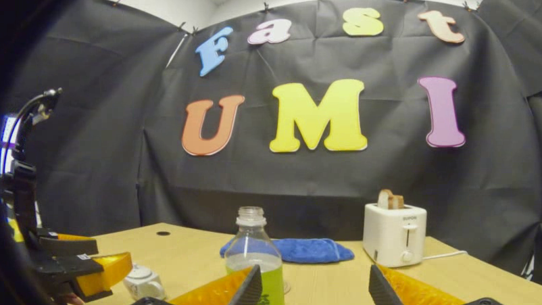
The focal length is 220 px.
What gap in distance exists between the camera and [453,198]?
51.5cm

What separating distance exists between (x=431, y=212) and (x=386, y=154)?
282 mm

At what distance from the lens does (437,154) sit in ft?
1.84

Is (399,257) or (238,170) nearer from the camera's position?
(399,257)

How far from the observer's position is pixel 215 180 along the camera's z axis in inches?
34.43

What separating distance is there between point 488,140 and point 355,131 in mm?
519

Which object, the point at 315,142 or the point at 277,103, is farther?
the point at 277,103

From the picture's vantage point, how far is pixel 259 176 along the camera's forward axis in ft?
2.63

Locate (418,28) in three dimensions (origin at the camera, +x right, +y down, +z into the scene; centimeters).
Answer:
(66.8, -74.7, 72.1)

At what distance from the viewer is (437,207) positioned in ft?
1.77

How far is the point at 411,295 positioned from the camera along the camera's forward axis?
0.232 ft

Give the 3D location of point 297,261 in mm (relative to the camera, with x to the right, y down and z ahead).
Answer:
(57, 322, 498)

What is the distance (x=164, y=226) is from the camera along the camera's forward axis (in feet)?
2.81

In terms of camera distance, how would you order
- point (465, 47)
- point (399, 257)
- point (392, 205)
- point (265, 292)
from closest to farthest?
point (265, 292)
point (399, 257)
point (392, 205)
point (465, 47)

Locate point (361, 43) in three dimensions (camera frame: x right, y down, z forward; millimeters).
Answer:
(371, -580, 810)

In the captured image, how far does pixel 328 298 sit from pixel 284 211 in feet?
1.45

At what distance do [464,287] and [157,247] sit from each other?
32.52 inches

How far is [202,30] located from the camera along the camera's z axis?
1347mm

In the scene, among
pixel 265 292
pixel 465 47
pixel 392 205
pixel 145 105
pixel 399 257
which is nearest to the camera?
pixel 265 292

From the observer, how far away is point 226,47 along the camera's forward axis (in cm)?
113.4

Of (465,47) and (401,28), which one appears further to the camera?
(401,28)

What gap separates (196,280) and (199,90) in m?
1.00

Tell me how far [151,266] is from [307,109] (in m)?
0.77
